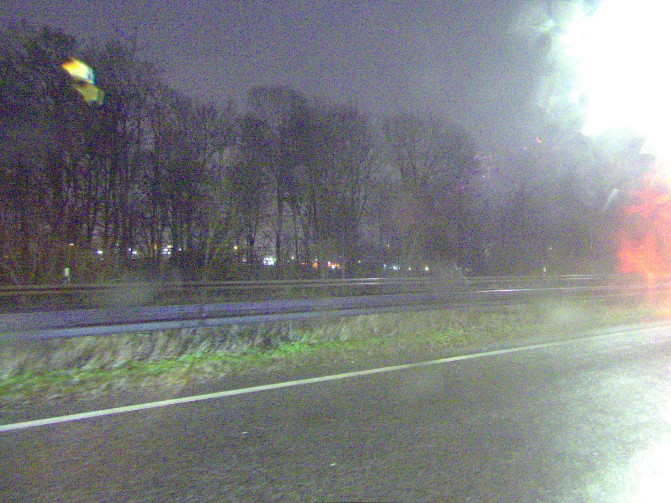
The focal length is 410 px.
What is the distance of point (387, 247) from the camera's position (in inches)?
1478

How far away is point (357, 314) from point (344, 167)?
59.4 ft

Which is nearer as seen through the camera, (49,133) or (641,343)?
(641,343)

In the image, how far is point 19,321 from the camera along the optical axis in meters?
4.86

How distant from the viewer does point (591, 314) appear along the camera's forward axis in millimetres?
9669

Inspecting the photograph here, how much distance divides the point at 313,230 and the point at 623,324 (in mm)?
19158

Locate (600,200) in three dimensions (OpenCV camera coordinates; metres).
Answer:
(38.83, -7.25, 58.35)

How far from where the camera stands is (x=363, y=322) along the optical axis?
7202 millimetres

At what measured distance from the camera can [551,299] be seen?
1010 cm

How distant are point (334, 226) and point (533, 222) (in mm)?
46339

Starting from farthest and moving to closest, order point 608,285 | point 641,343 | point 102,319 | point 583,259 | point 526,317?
point 583,259 → point 608,285 → point 526,317 → point 641,343 → point 102,319

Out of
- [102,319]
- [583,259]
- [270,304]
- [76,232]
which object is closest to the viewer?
[102,319]

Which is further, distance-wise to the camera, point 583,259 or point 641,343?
point 583,259

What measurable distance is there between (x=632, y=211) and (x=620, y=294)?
1075 inches

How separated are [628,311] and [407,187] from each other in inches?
578

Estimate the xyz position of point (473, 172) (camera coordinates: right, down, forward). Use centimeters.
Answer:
(1358, -744, 3979)

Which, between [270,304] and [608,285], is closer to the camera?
[270,304]

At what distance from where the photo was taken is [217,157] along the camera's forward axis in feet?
74.5

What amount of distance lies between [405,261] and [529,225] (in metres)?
44.9

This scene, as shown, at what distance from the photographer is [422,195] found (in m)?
23.4

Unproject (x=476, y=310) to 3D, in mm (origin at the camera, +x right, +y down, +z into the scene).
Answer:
(3091, 1239, 8863)

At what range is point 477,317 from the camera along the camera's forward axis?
27.2ft

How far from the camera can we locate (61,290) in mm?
13530
